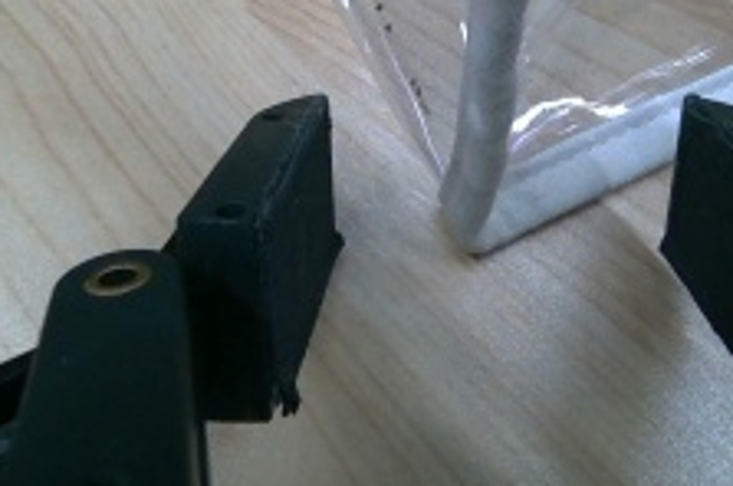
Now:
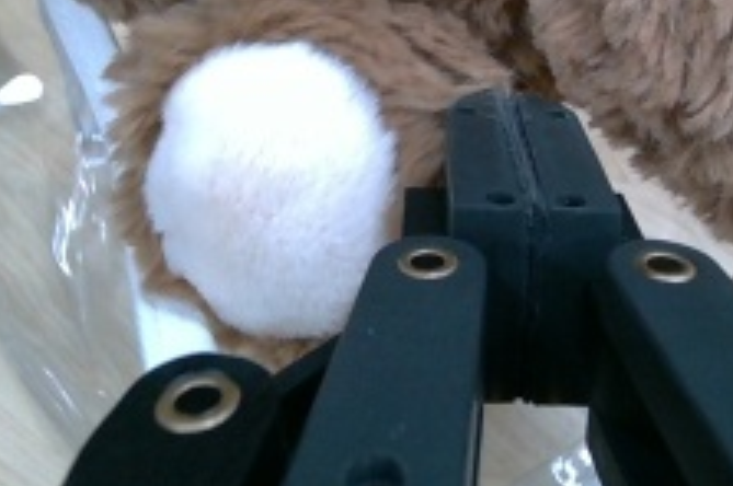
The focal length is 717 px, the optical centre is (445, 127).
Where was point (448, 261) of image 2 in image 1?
on the gripper
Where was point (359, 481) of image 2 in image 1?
on the gripper
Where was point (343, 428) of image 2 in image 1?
on the gripper
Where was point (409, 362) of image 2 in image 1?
on the gripper
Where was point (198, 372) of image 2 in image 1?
on the gripper
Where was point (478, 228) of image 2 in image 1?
on the gripper
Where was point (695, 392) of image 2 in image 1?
on the gripper
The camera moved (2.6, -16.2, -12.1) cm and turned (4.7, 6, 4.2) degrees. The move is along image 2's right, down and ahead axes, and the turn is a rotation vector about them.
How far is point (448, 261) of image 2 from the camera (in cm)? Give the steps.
Same point in image 1: it moves with the camera, so can't triangulate
Depth ≈ 7.4 cm
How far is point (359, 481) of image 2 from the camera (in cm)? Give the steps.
Same point in image 1: it moves with the camera, so can't triangulate
Depth ≈ 4.8 cm
